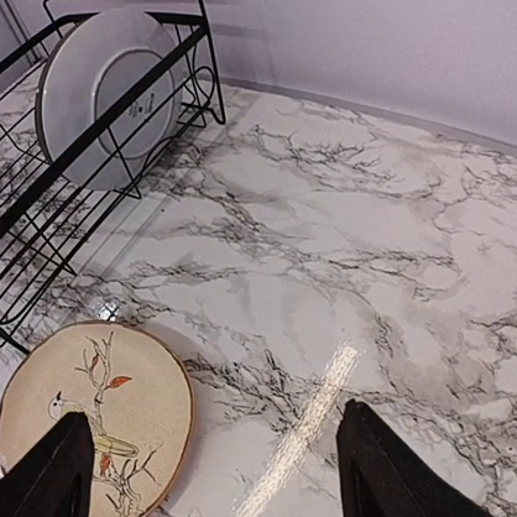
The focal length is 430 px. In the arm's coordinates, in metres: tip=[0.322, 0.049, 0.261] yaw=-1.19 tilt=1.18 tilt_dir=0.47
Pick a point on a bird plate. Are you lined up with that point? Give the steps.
Bird plate: at (110, 371)
Going straight down, the gripper lands at: (284, 490)
Error right in the picture ~ -0.152 m
Error up in the picture ~ 0.114 m
Picture right, in the arm's axes = (cos(yaw), sin(yaw)) = (cos(-1.19), sin(-1.19)) = (0.372, -0.928)
Picture up, in the arm's axes = (-sin(yaw), cos(yaw)) = (0.928, 0.372)
Move = error right * picture right + error up * picture up = -0.152 * (0.372, -0.928) + 0.114 * (0.928, 0.372) = (0.049, 0.183) m
Target = tip + move = (0.322, 0.049) + (0.049, 0.183) = (0.371, 0.232) m
Distance to move = sqrt(0.049**2 + 0.183**2) = 0.189 m
Lined up (within 0.02 m)? 0.189 >= 0.02, so no
